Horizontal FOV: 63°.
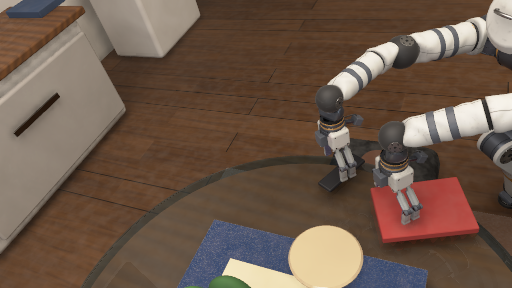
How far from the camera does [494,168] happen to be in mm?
1663

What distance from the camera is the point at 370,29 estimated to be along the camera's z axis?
8.443 feet

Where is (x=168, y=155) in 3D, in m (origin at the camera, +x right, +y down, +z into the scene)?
(-0.447, 0.059, 2.144)

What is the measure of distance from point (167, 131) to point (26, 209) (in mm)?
771

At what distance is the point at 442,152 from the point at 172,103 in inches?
58.34

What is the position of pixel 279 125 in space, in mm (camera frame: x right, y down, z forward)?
(119, -94, 2124)

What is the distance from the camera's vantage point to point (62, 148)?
6.807ft

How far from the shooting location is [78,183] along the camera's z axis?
84.29 inches

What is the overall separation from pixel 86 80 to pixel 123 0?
2.405ft

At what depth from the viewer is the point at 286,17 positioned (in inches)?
114.66

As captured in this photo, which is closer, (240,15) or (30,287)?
(30,287)

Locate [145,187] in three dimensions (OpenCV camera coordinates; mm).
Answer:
(-531, 209, 2014)

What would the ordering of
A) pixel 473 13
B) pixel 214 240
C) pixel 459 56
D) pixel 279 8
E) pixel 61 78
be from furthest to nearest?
pixel 279 8 > pixel 473 13 > pixel 459 56 > pixel 61 78 > pixel 214 240

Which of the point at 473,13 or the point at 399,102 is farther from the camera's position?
the point at 473,13

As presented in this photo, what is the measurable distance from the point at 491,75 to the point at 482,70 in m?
0.055

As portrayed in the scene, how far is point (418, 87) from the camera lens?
6.893 ft

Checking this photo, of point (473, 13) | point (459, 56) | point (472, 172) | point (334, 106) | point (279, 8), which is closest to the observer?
point (334, 106)

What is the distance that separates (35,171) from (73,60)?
0.566 m

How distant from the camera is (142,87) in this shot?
2.667 metres

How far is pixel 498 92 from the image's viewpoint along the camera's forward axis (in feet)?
6.417

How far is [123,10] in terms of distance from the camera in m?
2.676

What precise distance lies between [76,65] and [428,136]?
1791mm

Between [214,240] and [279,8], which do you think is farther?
[279,8]
